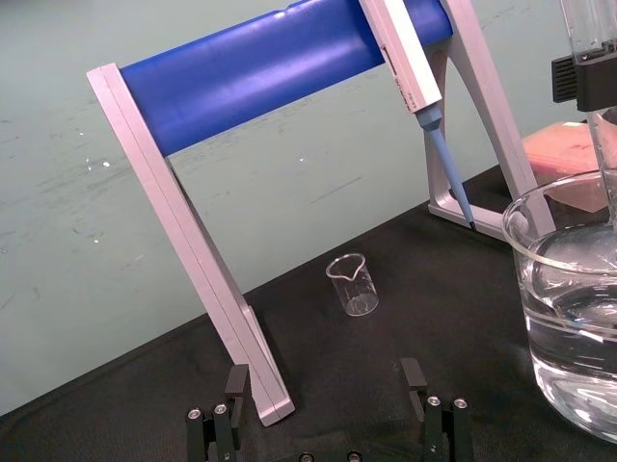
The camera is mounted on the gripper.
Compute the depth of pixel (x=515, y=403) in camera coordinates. 24.5 centimetres
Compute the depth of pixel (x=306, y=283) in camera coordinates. 43.8 centimetres
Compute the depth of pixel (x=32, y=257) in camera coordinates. 65.8 centimetres
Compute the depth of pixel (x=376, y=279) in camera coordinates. 38.7 centimetres
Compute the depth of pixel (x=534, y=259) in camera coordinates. 16.6 centimetres
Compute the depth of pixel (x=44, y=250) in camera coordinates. 65.9 centimetres
